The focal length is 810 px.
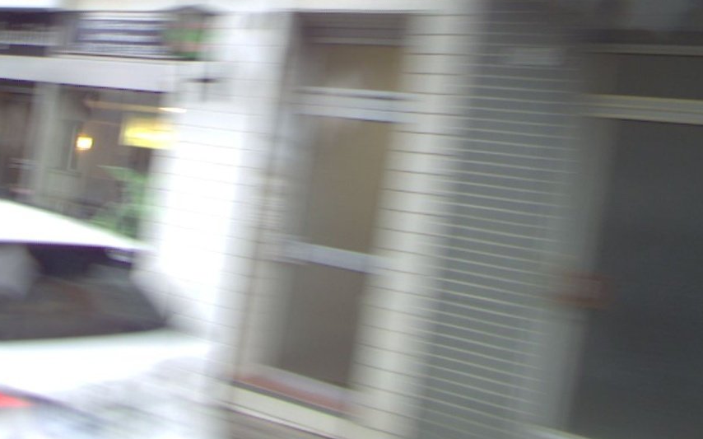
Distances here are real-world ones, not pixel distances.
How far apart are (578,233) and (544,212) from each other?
0.28 metres

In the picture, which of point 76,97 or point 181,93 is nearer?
point 181,93

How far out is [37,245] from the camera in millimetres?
2566

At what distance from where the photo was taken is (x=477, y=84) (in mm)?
5269

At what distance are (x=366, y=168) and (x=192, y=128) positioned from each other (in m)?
1.33

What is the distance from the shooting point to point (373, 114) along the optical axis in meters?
5.92

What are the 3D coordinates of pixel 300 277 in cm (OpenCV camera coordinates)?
(-40, 43, 623)

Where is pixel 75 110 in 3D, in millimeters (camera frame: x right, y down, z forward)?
(-2440, -930, 6898)

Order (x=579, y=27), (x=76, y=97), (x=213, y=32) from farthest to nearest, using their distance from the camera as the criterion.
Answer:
(x=76, y=97), (x=213, y=32), (x=579, y=27)

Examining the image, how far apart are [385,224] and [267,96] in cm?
120

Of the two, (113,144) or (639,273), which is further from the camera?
(113,144)

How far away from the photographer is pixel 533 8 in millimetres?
5183

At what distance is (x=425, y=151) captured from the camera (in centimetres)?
535

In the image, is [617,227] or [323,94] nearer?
[617,227]

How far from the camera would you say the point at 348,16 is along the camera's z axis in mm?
5916

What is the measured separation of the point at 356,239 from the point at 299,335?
2.73ft

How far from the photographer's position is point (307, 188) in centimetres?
635

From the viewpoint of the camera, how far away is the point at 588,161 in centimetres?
530

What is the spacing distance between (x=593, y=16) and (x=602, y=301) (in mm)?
1603

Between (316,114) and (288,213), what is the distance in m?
0.78

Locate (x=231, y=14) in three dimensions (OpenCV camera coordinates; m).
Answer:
(-0.89, -1.47, 5.97)

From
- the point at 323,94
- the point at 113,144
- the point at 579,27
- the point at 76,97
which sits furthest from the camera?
the point at 113,144

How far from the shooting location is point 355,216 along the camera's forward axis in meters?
5.92
